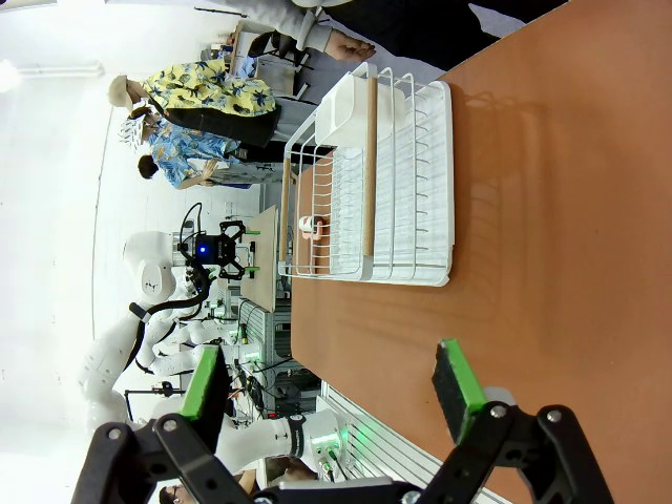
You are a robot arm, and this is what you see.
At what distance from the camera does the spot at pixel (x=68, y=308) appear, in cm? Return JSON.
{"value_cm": 296.7}

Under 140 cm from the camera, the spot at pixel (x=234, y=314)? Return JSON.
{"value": false}

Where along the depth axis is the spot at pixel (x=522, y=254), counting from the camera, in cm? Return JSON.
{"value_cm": 41.8}

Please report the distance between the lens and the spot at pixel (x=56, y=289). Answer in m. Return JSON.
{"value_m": 2.916}

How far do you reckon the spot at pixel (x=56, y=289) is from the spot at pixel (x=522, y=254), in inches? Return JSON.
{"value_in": 150.8}

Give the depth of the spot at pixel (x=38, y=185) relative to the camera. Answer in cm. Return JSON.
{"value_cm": 284.2}

